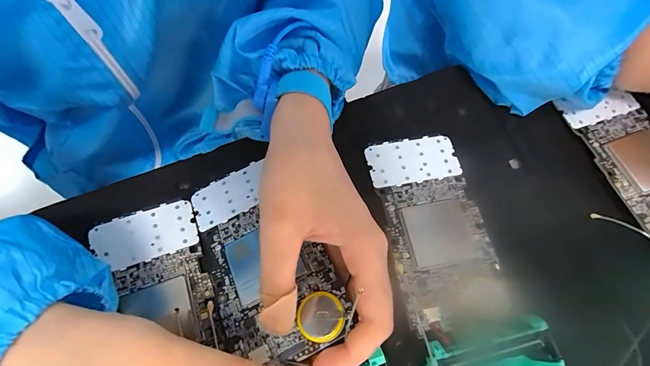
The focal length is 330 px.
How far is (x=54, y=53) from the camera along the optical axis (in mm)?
190

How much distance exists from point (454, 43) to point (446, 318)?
0.668 ft

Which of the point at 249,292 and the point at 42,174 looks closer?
the point at 249,292

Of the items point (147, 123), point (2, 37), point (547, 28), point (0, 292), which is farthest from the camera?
point (147, 123)

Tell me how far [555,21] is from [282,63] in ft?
0.57

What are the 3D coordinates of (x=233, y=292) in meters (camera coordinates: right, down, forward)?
(-0.052, 0.062, 0.187)

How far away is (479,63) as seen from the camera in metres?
0.23

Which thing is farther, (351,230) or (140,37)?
(140,37)

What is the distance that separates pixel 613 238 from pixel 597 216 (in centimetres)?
1.6

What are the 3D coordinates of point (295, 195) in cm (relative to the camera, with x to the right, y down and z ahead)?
(-1.4, 0.6, 15.7)

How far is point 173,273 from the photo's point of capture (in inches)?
8.33

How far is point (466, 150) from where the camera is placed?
25.2 centimetres

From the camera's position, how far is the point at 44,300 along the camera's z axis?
13.5cm

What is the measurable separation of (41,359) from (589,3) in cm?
33.3

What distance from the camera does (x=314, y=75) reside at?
204 millimetres

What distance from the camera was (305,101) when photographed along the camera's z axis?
0.19 metres

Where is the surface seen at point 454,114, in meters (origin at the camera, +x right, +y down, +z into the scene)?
(0.100, -0.053, 0.255)

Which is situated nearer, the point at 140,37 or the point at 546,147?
the point at 140,37

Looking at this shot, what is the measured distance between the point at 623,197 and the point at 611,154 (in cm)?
3.1

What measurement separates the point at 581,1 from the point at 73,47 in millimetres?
308

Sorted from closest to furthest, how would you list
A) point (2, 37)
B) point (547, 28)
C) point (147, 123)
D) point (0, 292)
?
1. point (0, 292)
2. point (2, 37)
3. point (547, 28)
4. point (147, 123)

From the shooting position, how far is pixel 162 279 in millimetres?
210

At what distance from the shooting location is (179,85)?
0.31 metres
